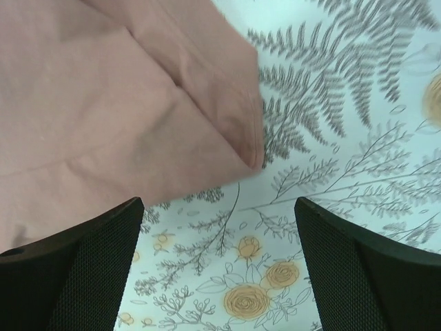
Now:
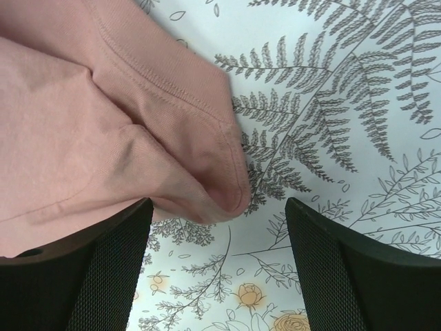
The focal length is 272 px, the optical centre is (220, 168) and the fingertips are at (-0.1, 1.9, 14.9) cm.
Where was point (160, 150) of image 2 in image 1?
[199, 113]
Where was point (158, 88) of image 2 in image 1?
[199, 53]
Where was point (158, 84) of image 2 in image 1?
[200, 49]
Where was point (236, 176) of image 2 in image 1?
[255, 139]
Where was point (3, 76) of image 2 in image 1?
[32, 22]
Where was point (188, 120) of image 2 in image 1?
[220, 85]
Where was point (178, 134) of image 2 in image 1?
[209, 94]
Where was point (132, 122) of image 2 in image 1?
[174, 83]
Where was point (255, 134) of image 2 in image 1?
[272, 101]
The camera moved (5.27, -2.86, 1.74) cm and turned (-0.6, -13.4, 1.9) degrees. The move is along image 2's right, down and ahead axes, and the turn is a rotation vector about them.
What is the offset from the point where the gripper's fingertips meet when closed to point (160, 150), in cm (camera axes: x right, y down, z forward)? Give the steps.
Same point in image 1: (199, 113)
Lens distortion: small
Without the rotation = (199, 113) rotated by (0.6, 13.4, -1.9) degrees = (261, 109)
Disparity in x = 261 − 160 = 101 px
Pixels from centre = 261 − 220 = 41 px
Depth = (focal length × move right − pixels from centre × move ahead) / disparity = (272 × 5.27 − 41 × 1.74) / 101 = (1433.44 − 71.34) / 101 = 1362.1 / 101 = 13.5 cm
Right of the camera = (x − centre x) × depth / focal length = (160 − 220) × 13.5 / 272 = -3.0 cm
Down from the camera = (y − centre y) × depth / focal length = (150 − 168) × 13.5 / 272 = -0.9 cm
Offset = (right, down, depth) − fingertips = (-3.0, -0.9, 13.5) − (-0.1, 1.9, 14.9) = (-2.9, -2.8, -1.4) cm
Would closing now pinch that exact spot? no
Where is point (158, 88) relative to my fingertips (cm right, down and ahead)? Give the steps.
Same point in image 1: (199, 53)
Lens distortion: small
Without the rotation = (199, 53) rotated by (0.6, 13.4, -1.9) degrees = (259, 48)
Disparity in x = 259 − 158 = 101 px
Pixels from centre = 259 − 220 = 39 px
Depth = (focal length × move right − pixels from centre × move ahead) / disparity = (272 × 5.27 − 39 × 1.74) / 101 = (1433.44 − 67.86) / 101 = 1365.58 / 101 = 13.5 cm
Right of the camera = (x − centre x) × depth / focal length = (158 − 220) × 13.5 / 272 = -3.1 cm
Down from the camera = (y − centre y) × depth / focal length = (88 − 168) × 13.5 / 272 = -4.0 cm
Offset = (right, down, depth) − fingertips = (-3.1, -4.0, 13.5) − (-0.1, 1.9, 14.9) = (-3.0, -5.9, -1.4) cm
Would closing now pinch that exact spot? no
